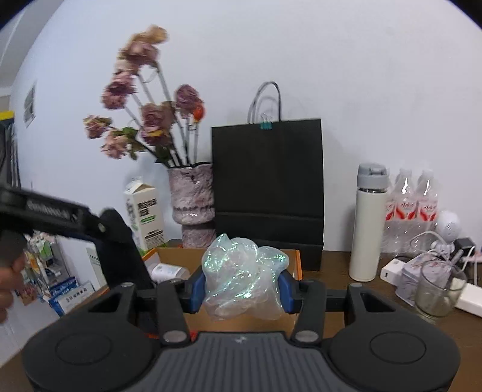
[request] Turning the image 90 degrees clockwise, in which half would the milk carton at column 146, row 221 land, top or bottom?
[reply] Top
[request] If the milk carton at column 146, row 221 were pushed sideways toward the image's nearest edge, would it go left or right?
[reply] Left
